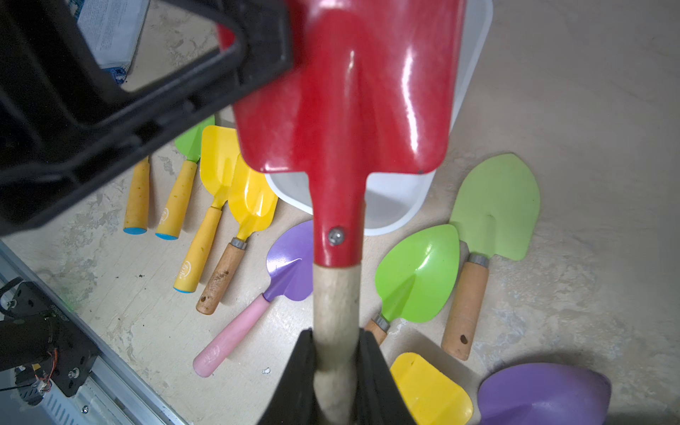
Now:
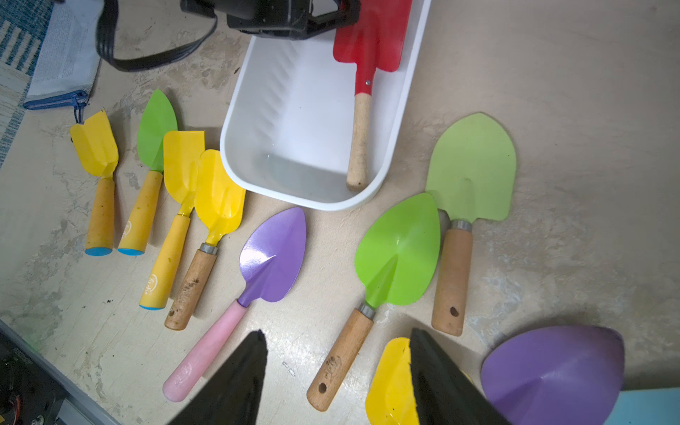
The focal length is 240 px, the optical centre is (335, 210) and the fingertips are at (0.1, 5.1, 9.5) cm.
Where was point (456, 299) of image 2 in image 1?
[467, 328]
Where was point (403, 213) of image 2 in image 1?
[426, 239]
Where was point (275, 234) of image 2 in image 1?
[302, 239]
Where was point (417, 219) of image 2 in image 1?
[438, 248]
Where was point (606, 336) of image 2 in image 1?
[596, 380]
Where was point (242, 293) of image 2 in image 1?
[267, 288]
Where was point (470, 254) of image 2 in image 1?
[484, 288]
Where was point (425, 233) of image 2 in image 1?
[444, 261]
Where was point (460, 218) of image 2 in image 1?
[479, 252]
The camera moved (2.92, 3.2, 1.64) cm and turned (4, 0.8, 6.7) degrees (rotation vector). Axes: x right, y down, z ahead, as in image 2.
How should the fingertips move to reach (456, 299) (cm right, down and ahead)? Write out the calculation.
Same point in image 1: (467, 328)
Lens distortion: small, but non-square pixels can throw off triangulation
Estimated depth ≈ 19.1 cm
Right of the camera ≈ 9.7 cm
Down from the camera ≈ 6.6 cm
Offset = (right, down, depth) - fingertips = (9.7, 6.6, 19.1) - (0.1, 5.1, 9.5) = (9.6, 1.5, 9.6) cm
Is that point where the fingertips would close? no
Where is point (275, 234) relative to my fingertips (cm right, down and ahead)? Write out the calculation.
Same point in image 1: (302, 239)
Lens distortion: small
Without the rotation = (302, 239) rotated by (-4, -0.8, -6.7) degrees = (303, 260)
Disparity in x = 303 - 275 = 28 px
Pixels from centre = 303 - 335 = -32 px
Depth = (focal length × move right - pixels from centre × move ahead) / disparity = (240 × 2.92 - (-32) × 1.64) / 28 = (700.8 - (-52.48)) / 28 = 753.28 / 28 = 26.9 cm
Right of the camera ≈ -6.8 cm
Down from the camera ≈ 2.5 cm
Offset = (right, down, depth) - fingertips = (-6.8, 2.5, 26.9) - (0.1, 5.1, 9.5) = (-6.9, -2.6, 17.4) cm
Is that point where the fingertips would close? no
